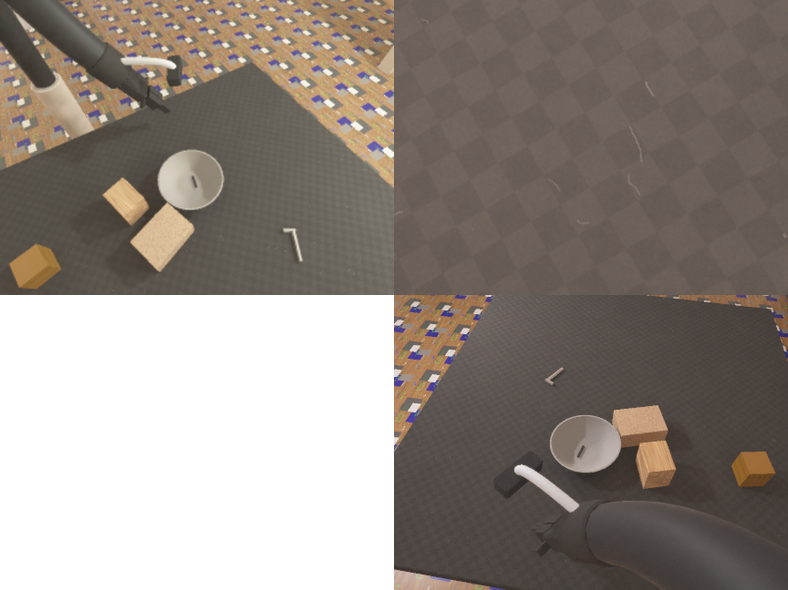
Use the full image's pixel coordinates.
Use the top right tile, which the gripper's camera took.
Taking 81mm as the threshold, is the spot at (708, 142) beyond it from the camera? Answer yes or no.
yes
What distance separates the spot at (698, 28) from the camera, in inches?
6.7in
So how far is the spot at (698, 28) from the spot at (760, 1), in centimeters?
2.3cm
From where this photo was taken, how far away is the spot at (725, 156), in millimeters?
165mm
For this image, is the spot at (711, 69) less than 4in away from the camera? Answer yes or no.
no
